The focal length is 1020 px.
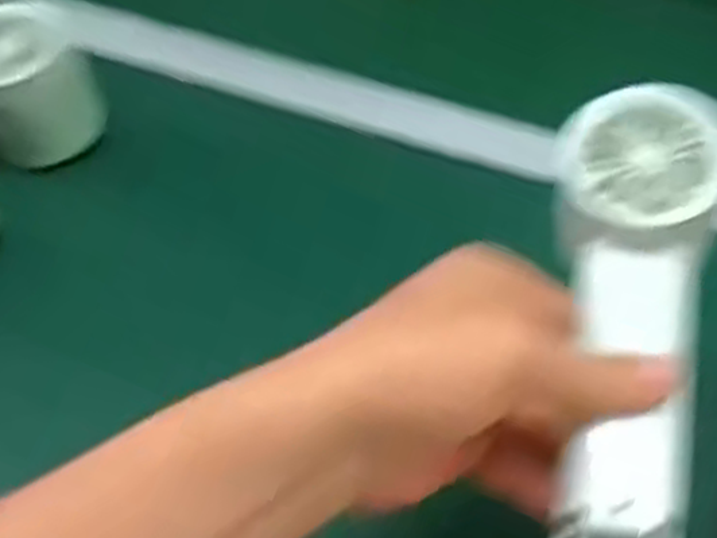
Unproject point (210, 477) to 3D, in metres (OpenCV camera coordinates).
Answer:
(-0.045, 0.064, 0.316)

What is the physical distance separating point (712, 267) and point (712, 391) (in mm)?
71

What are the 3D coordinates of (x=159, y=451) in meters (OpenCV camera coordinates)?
(-0.060, 0.056, 0.318)

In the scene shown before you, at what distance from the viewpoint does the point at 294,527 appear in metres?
0.34

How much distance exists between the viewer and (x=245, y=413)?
0.32 meters

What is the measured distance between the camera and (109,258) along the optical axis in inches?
26.25

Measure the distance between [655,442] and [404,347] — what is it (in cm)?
9.7

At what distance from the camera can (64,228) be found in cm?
63.3

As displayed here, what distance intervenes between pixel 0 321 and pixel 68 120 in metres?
0.13

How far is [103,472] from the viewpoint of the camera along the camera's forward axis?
32.1cm

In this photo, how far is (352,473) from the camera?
1.100ft

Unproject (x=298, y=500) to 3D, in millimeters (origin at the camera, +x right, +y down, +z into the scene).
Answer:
(-19, 76, 333)

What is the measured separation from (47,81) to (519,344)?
344 millimetres

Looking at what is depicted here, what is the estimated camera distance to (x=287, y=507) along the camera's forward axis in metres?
0.33

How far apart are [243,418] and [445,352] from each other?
0.217 ft

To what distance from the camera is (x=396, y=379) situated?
0.32 m

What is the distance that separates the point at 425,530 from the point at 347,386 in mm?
129

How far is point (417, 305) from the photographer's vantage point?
33.9 cm
